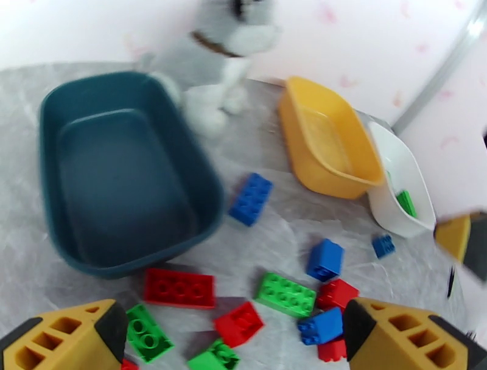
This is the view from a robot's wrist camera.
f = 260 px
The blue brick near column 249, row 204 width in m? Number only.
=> 0.032
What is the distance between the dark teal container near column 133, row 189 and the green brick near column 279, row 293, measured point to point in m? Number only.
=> 0.194
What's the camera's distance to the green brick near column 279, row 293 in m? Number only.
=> 0.246
